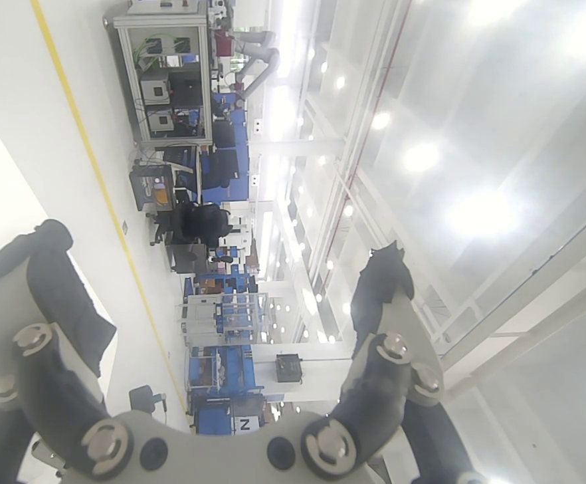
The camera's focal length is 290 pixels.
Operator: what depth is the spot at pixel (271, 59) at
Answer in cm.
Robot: Around 337.1 centimetres
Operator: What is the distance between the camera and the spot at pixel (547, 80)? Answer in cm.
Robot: Around 419.4 centimetres
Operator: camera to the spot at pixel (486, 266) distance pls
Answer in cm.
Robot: Around 516.0 centimetres
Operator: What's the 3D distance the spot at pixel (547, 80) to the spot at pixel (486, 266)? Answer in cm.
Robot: Around 242.3 centimetres
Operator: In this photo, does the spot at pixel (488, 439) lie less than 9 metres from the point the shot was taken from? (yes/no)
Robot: Yes
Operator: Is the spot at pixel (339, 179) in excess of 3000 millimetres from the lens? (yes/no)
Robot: Yes
